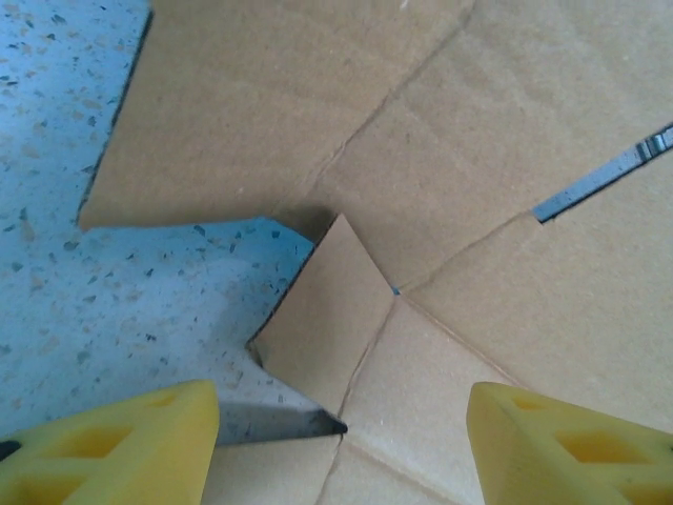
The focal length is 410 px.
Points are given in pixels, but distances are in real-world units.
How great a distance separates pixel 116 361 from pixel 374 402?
0.277 feet

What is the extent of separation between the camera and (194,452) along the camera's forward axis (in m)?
0.081

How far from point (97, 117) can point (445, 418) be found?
159 millimetres

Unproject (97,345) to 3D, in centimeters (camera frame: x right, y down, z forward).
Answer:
(-6.6, 2.6, 11.2)

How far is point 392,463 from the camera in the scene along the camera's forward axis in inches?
5.62

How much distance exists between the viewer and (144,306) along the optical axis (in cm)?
12.0

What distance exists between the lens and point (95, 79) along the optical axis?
127mm

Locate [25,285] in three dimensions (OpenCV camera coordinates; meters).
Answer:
(-0.083, 0.009, 0.108)

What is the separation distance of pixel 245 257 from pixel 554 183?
3.76 inches

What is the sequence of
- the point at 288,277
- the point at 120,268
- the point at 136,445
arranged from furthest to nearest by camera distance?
the point at 288,277
the point at 120,268
the point at 136,445

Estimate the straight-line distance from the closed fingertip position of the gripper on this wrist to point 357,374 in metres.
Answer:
0.051

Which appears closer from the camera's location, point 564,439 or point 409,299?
point 564,439

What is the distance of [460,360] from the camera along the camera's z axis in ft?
0.539

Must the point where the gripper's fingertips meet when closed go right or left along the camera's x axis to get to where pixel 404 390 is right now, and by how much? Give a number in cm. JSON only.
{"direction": "right", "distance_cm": 2.4}

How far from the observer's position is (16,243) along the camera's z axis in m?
0.109

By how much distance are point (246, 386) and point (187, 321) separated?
27 mm

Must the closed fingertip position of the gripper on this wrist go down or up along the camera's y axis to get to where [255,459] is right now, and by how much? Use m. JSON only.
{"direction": "down", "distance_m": 0.027}

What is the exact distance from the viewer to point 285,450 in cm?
12.5

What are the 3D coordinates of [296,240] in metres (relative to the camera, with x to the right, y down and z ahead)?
(-0.014, -0.004, 0.147)

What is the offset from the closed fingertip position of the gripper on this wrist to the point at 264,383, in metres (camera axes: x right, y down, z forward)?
(-0.024, 0.008, 0.037)

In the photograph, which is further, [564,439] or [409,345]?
[409,345]

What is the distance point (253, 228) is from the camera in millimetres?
141

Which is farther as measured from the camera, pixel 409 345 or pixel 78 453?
pixel 409 345

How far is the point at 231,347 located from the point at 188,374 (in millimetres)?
15

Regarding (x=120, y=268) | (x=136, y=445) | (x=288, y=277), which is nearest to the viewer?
(x=136, y=445)

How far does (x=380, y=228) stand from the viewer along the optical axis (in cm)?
13.2

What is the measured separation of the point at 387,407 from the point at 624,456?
0.295 feet
